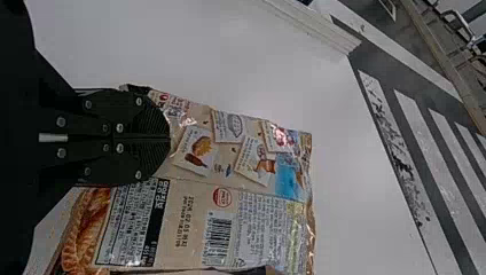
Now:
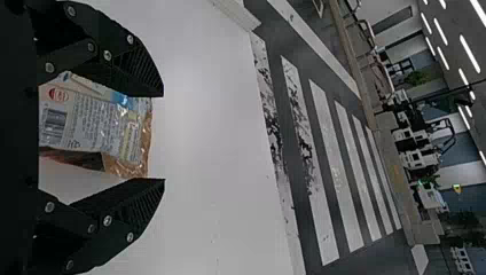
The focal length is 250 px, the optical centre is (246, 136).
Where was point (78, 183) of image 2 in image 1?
out of view
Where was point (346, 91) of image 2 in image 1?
[442, 95]
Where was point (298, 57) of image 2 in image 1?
[374, 67]
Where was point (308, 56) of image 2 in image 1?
[389, 65]
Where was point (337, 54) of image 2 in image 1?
[421, 55]
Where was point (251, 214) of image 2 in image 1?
out of view
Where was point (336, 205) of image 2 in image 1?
[458, 238]
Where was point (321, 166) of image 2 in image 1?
[428, 190]
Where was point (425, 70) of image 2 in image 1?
out of view
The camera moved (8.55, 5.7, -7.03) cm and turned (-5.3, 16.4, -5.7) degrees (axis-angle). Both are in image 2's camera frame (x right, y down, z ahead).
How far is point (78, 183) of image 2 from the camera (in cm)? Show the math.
Same point in image 1: out of view, so can't triangulate
Depth by eye ~ 28.0 cm
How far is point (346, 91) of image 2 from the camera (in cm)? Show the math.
Same point in image 1: (442, 95)
Lens distortion: small
Corrected for the turn = (442, 95) rotated by (5.3, -16.4, 5.7) degrees = (351, 93)
Disparity in x = 351 - 346 = 5 px, too small to triangulate
Depth by eye ~ 526.1 cm
